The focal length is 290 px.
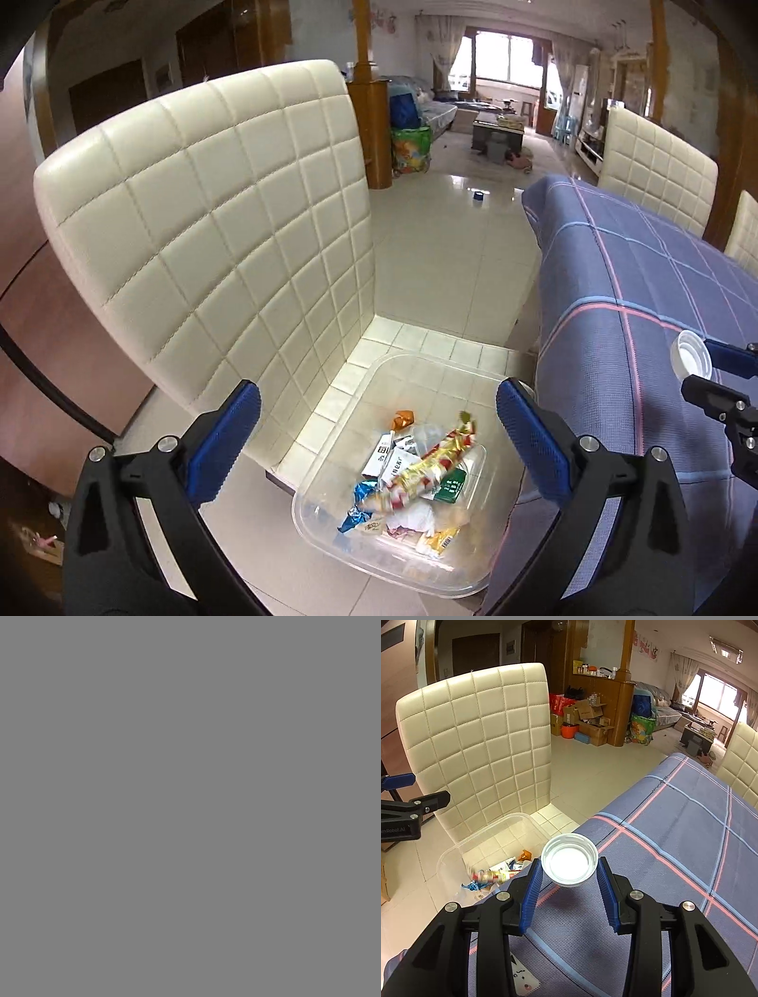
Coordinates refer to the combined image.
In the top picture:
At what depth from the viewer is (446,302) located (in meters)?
1.303

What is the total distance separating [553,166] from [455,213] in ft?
7.044

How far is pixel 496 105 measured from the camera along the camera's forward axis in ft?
13.888

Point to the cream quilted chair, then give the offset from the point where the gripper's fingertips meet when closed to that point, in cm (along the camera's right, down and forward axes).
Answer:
(214,214), offset (-14.6, -11.5, 9.1)

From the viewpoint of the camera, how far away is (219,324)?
9.76 inches

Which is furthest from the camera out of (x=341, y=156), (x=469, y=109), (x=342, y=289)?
(x=469, y=109)

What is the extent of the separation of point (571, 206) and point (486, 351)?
32.5cm

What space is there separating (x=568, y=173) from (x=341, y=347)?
141.71 inches

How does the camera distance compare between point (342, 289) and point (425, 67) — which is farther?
point (425, 67)

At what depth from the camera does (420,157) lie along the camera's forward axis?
232.0 cm

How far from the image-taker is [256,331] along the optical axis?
303 millimetres

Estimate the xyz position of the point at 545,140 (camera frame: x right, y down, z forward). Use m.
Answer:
(2.935, -2.883, 3.929)

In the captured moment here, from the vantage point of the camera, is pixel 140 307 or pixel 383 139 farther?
pixel 383 139

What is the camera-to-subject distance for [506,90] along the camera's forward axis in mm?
4061

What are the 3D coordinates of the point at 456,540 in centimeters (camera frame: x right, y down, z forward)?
(10.8, 32.4, 29.3)

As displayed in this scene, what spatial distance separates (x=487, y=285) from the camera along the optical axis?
1.376 meters

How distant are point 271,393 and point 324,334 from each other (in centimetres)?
13.2

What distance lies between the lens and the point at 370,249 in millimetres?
491
